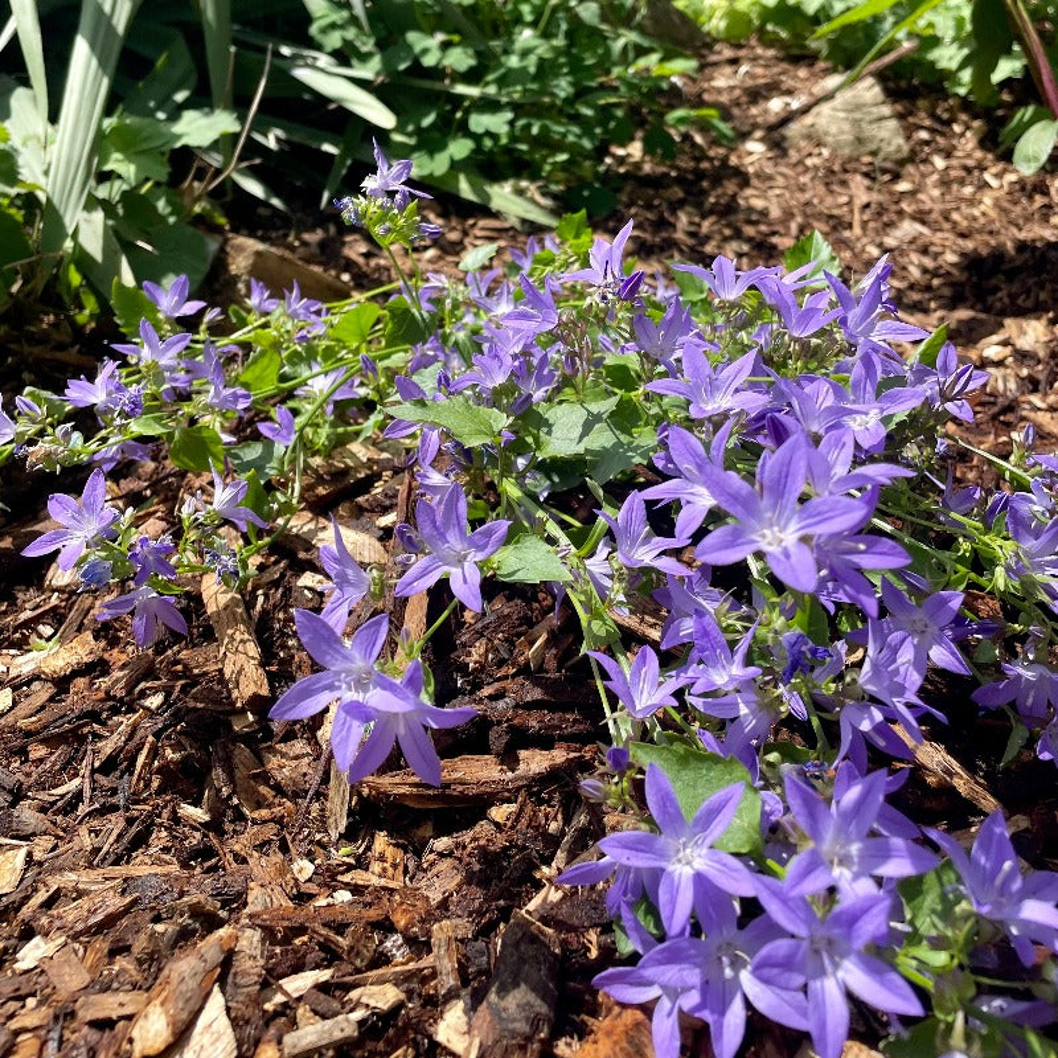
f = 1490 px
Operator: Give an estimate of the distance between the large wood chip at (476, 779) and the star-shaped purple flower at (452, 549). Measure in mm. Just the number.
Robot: 80
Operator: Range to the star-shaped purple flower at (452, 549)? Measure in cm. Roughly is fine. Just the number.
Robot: 39
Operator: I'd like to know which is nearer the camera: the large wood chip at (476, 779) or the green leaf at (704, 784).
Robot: green leaf
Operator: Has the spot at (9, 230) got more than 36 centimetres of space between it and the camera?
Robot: Yes.
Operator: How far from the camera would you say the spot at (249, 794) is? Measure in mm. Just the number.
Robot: 445
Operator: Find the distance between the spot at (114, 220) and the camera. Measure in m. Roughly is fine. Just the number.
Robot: 0.64
